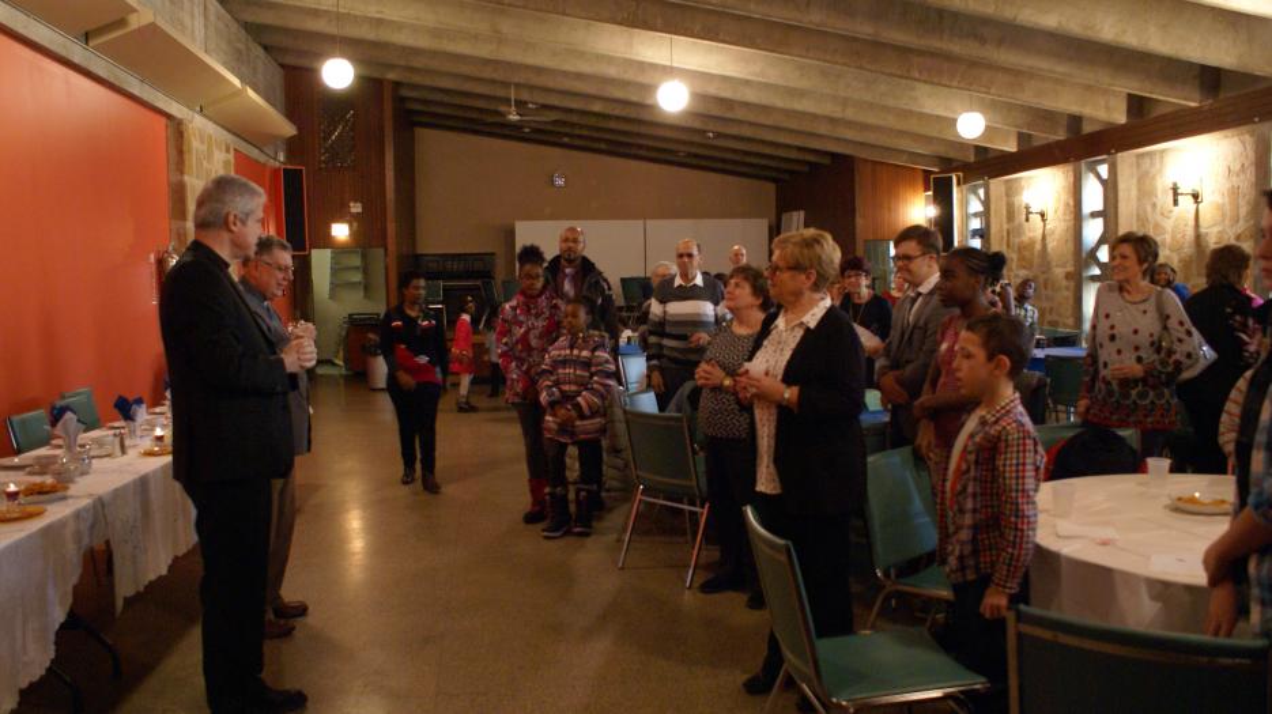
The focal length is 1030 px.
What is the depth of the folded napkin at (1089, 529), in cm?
274.4
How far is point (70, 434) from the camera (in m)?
4.059
